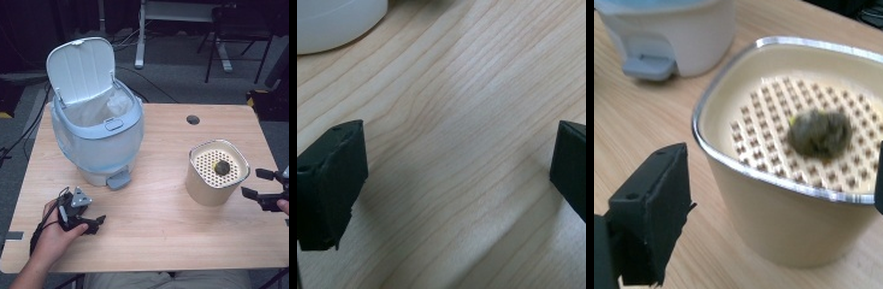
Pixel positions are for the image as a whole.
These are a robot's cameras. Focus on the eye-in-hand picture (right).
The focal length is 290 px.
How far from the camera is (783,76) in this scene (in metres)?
0.24

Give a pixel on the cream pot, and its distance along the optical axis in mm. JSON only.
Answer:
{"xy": [795, 224], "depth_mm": 177}

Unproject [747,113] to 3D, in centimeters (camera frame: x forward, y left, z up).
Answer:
(21.5, -0.7, 2.3)

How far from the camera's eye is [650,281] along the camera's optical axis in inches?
2.83

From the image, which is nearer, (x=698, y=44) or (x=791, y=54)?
(x=791, y=54)

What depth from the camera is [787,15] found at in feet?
1.72

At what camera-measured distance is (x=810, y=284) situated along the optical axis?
230 mm

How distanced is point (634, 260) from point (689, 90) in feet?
1.13

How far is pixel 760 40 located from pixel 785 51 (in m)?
0.02

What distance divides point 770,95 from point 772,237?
0.347 feet

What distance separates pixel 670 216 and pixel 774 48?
18.6cm

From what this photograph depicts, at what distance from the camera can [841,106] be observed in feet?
0.69

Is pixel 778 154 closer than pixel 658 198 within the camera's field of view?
No

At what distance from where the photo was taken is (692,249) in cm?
25.6

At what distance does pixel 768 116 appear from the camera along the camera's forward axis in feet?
0.69

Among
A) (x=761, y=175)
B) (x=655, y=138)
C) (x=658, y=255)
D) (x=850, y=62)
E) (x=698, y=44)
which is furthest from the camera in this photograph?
(x=698, y=44)

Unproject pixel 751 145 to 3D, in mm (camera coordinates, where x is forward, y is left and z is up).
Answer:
(194, -9, 0)

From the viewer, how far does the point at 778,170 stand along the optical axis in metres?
0.18
